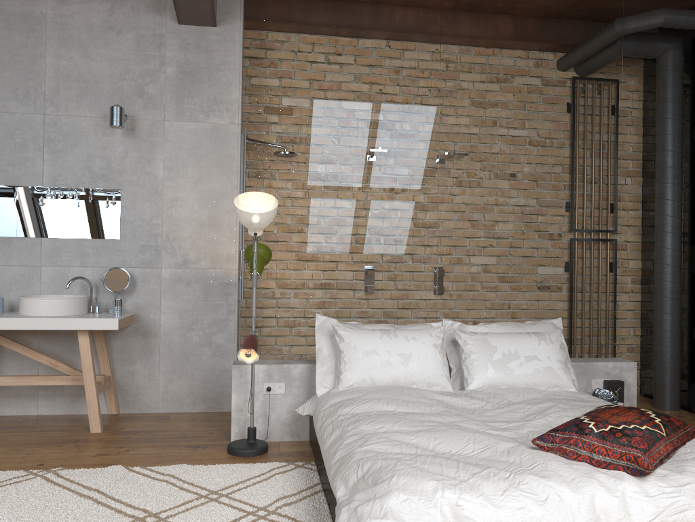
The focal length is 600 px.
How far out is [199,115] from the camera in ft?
15.3

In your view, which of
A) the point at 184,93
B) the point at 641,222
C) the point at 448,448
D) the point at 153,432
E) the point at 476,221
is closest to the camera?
the point at 448,448

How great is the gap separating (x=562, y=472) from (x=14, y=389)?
3951 millimetres

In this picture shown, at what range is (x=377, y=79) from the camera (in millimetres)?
4221

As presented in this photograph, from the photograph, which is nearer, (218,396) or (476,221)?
(476,221)

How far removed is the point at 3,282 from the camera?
443 cm

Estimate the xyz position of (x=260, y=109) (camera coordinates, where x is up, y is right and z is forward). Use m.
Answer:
(1.03, -0.59, 4.10)

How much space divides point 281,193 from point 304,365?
117 cm

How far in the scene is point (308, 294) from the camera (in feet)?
13.6

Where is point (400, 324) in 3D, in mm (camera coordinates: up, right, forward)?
(-446, 374, 4230)

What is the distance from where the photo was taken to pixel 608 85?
4480 mm

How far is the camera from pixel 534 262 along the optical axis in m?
4.38

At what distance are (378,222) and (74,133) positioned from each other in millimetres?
2389

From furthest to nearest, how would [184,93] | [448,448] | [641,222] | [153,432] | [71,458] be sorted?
[641,222], [184,93], [153,432], [71,458], [448,448]

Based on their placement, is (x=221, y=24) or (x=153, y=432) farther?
(x=221, y=24)

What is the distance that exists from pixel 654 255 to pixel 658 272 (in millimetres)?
158

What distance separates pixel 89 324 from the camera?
398cm

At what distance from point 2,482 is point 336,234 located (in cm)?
240

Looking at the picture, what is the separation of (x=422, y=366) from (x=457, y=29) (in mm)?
2414

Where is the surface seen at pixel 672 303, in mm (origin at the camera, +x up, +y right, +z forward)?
(-348, 2668, 4944)

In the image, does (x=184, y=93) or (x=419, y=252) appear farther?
(x=184, y=93)

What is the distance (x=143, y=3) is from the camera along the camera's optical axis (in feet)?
15.1

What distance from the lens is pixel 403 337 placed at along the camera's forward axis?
3.68 metres
